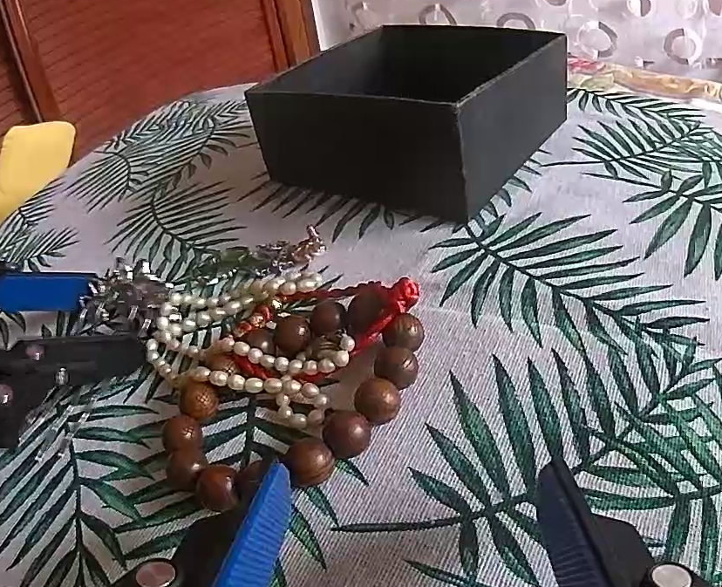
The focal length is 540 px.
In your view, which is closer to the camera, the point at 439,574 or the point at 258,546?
the point at 258,546

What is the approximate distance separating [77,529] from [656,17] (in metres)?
2.169

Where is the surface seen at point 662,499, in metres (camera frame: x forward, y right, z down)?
(0.118, 0.079, 0.054)

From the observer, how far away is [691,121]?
11.14 inches

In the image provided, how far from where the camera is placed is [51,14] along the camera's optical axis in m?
0.780

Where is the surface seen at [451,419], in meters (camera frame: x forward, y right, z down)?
(0.156, 0.027, 0.037)

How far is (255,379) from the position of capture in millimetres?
172

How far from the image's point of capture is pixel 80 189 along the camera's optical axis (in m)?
0.387

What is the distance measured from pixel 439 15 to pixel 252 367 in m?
2.217

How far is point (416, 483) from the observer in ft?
0.462

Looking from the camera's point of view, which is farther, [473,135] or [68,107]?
[68,107]

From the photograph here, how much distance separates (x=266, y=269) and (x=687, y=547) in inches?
7.58

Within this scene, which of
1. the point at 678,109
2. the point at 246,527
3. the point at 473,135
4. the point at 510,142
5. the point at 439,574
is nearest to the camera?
the point at 246,527

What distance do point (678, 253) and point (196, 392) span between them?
0.626ft

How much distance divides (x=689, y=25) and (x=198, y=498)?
84.53 inches

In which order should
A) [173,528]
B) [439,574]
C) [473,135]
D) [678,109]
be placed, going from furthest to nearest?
[678,109] → [473,135] → [173,528] → [439,574]

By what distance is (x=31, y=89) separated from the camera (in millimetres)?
794

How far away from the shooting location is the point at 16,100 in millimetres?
800

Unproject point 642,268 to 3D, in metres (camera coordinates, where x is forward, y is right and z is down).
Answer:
(0.188, 0.108, -0.011)

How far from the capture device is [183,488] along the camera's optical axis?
0.482 feet

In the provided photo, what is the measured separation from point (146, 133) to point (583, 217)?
0.396 m

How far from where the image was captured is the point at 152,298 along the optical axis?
221mm

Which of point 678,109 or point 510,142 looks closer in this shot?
point 510,142
